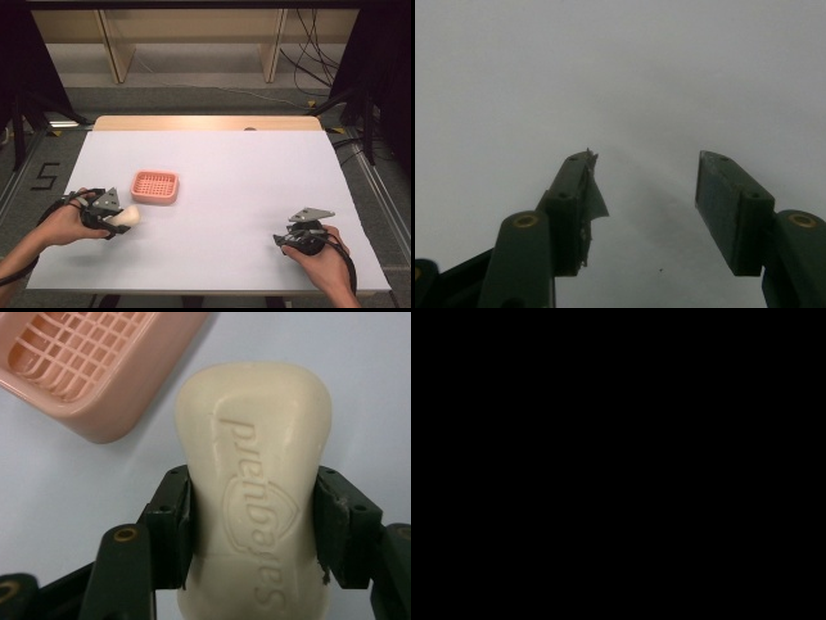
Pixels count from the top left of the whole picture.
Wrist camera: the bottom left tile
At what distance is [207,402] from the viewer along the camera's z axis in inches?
3.26

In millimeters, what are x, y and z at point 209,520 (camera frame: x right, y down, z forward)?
(2, 16, 84)

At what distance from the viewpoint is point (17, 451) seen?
6.80 inches

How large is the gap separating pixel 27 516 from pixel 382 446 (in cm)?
19.4

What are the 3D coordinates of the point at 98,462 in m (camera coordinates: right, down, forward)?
(-0.060, -0.002, 0.161)

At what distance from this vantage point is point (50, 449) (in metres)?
0.169

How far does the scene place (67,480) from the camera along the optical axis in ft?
0.533

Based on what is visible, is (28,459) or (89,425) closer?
(89,425)

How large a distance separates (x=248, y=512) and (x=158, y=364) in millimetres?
106

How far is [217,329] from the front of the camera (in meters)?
0.165

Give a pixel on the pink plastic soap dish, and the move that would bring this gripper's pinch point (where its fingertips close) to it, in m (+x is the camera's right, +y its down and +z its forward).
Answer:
(103,407), offset (-0.067, -0.036, 0.025)

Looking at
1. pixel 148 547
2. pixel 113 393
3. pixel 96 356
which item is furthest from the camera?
pixel 96 356

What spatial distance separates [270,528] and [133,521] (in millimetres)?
92

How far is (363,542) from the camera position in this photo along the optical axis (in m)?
0.067

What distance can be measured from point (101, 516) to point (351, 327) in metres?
0.173

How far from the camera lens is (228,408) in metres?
0.081

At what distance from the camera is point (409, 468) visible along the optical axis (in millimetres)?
129
